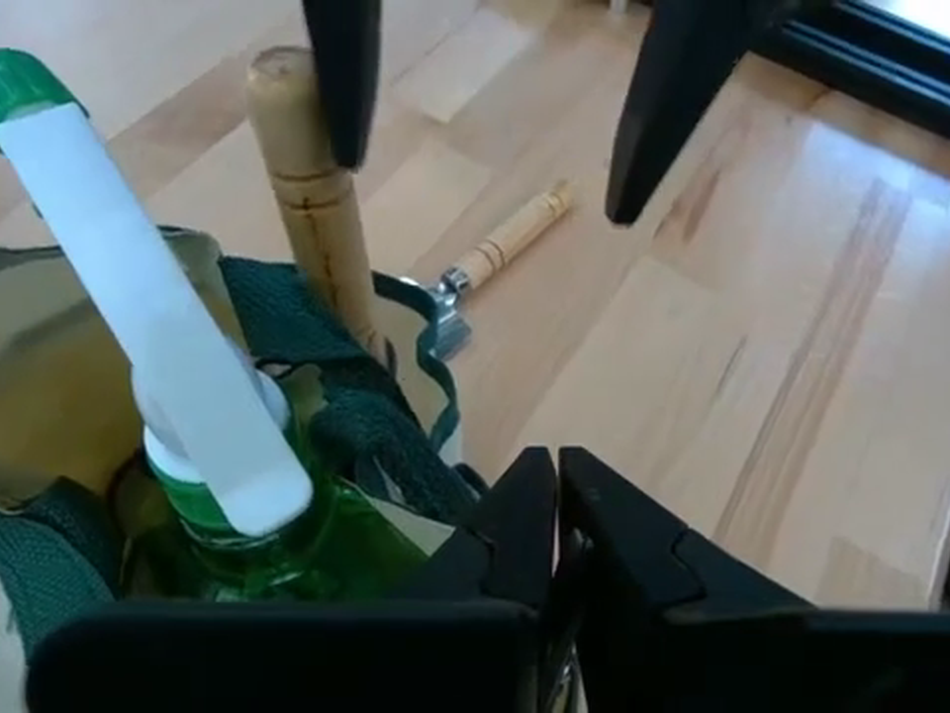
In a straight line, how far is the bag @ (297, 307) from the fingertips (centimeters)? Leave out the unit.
6.8
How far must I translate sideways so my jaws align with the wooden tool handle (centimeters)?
4.5 to the left
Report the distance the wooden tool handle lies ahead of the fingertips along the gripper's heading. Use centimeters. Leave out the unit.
2.9
